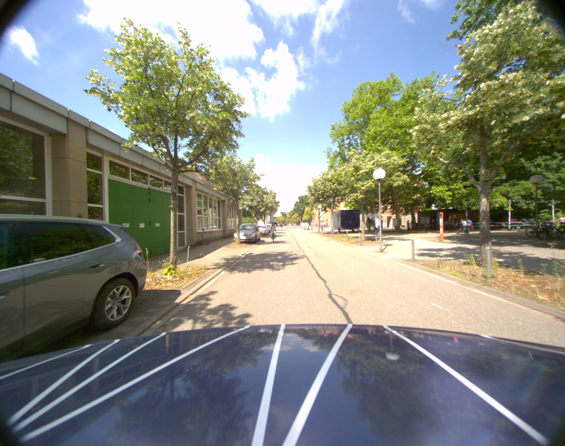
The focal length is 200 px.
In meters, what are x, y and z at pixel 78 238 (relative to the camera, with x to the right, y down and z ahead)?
(-2.83, 0.18, 2.74)

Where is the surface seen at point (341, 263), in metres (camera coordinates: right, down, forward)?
(2.30, 1.53, 7.94)

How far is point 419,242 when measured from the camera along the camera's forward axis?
42.2ft

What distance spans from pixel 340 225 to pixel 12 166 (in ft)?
83.7

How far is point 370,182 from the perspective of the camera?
12078 millimetres

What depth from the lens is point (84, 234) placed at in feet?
9.54

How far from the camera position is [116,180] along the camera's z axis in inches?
311

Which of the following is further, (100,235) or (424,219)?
(424,219)

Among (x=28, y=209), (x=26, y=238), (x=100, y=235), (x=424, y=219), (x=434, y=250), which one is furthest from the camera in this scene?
(x=424, y=219)

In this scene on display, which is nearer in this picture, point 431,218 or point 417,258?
point 417,258

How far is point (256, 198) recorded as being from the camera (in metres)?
21.5

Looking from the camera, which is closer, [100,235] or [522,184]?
[100,235]

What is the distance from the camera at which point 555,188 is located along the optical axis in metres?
19.5

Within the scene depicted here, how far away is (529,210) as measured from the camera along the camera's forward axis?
21309 millimetres

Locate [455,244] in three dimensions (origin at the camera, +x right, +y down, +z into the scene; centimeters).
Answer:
(985, 112, 1139)

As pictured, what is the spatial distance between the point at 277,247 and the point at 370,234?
1289 centimetres

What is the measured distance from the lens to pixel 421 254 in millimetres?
9131

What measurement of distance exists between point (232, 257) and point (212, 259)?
967mm

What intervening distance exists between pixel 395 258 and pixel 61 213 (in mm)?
11767

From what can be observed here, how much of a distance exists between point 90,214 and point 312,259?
8.49 meters

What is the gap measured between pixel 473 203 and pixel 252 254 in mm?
21965

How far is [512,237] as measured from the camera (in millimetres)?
13796

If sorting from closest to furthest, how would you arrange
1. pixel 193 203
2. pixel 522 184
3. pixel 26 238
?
pixel 26 238 < pixel 193 203 < pixel 522 184
